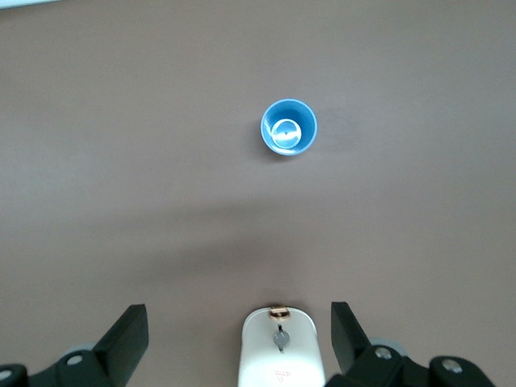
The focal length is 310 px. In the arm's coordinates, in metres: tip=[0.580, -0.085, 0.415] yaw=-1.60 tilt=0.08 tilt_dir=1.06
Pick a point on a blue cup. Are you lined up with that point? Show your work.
Blue cup: pixel (289, 121)
Going straight down, the gripper lands at: (268, 208)
Gap right in the picture: about 0.038 m
Gap up in the picture: about 0.157 m
Picture right, in the arm's axes = (cos(yaw), sin(yaw)) = (cos(-1.60), sin(-1.60)) = (-0.029, -1.000)
Picture up, in the arm's axes = (-sin(yaw), cos(yaw)) = (1.000, -0.029)
Move = gap right * picture right + gap up * picture up = 0.038 * (-0.029, -1.000) + 0.157 * (1.000, -0.029) = (0.156, -0.043) m
Goal = tip + move = (0.580, -0.085) + (0.156, -0.043) = (0.736, -0.128) m
Distance to move = sqrt(0.156^2 + (-0.043)^2) = 0.162 m
Lined up (within 0.02 m)? 0.162 >= 0.02, so no
